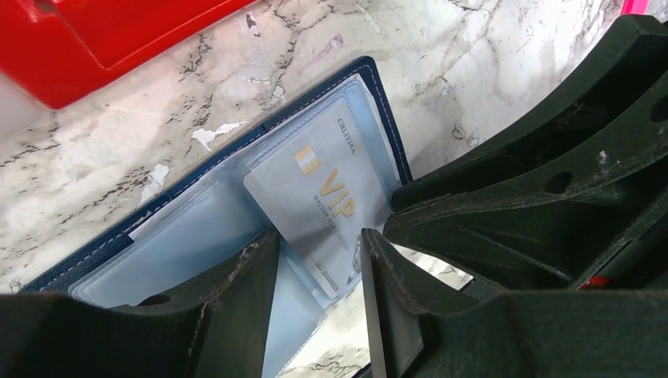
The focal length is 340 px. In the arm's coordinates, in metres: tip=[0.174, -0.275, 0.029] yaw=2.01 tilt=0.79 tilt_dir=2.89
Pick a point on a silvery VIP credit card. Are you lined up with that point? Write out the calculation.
Silvery VIP credit card: pixel (313, 187)
Spot straight below the gripper: (307, 227)
Error right in the image ≈ 0.004 m
Error up in the image ≈ 0.018 m
Image right, in the arm's axes = (cos(yaw), sin(yaw)) = (cos(2.01), sin(2.01)) = (-0.425, 0.905)
Image up, in the arm's axes = (-sin(yaw), cos(yaw)) = (-0.905, -0.425)
Move = error right · image right + error up · image up = 0.004 · (-0.425, 0.905) + 0.018 · (-0.905, -0.425) = (-0.018, -0.004) m
Target = tip + move = (0.174, -0.275) + (-0.018, -0.004) = (0.156, -0.279) m
Length of the move = √((-0.018)² + (-0.004)²) = 0.018 m
Lined up (within 0.02 m)? 0.018 < 0.02, so yes
